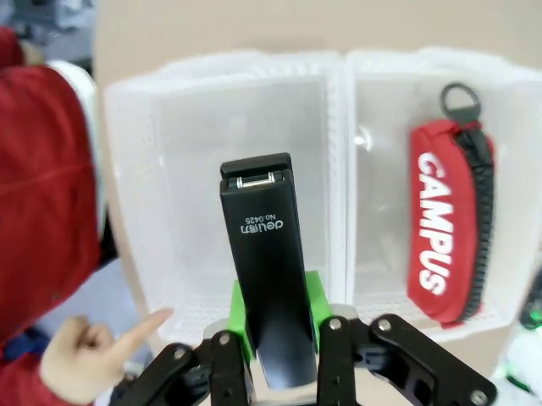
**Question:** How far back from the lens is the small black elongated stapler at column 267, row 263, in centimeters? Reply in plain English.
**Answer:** Relative to the camera, the small black elongated stapler at column 267, row 263 sits at a depth of 11.6cm.

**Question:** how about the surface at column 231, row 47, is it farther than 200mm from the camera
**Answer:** Yes

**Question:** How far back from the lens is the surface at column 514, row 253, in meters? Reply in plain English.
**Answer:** Along the camera's viewing axis, the surface at column 514, row 253 is 0.270m out.

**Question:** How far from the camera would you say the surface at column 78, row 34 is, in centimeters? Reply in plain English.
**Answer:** Along the camera's viewing axis, the surface at column 78, row 34 is 104.2cm out.

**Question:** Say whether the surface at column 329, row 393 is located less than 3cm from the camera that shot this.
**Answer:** No

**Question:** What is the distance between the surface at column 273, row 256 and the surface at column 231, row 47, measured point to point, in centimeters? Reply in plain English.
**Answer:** A straight line from the surface at column 273, row 256 to the surface at column 231, row 47 would be 25.5cm long.

